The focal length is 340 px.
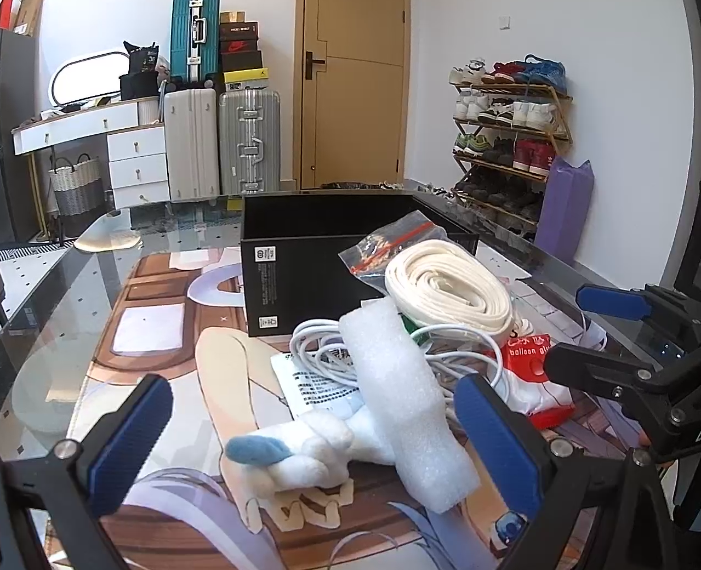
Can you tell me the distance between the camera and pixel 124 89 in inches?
51.06

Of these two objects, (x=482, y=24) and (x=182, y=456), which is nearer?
(x=182, y=456)

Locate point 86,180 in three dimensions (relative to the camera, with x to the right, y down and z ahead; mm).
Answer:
(-1489, -603, 1417)

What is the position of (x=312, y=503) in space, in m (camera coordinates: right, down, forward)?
(-0.015, 0.098, 0.128)

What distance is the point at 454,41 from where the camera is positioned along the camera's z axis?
1.798 metres

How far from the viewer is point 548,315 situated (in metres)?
0.289

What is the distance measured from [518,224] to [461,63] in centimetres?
119.2

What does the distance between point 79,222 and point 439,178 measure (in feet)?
7.989

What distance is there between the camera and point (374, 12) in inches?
76.80

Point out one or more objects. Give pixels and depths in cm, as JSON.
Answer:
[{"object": "white foam block", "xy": [399, 402], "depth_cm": 12.1}, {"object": "open black box", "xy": [317, 265], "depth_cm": 21.4}, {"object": "printed anime mat", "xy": [153, 342], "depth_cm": 21.0}, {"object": "shoe rack", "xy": [509, 144], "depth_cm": 152.8}, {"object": "door", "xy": [355, 79], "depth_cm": 218.8}]

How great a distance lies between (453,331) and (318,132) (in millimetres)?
2423

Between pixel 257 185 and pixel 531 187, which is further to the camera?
pixel 257 185

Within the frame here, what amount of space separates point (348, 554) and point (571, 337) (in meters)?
0.258

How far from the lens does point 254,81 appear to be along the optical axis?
1623 millimetres

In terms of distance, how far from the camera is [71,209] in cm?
140.6

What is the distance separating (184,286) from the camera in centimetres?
28.2

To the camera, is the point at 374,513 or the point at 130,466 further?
the point at 374,513

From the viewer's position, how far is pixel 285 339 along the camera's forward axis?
0.234 m
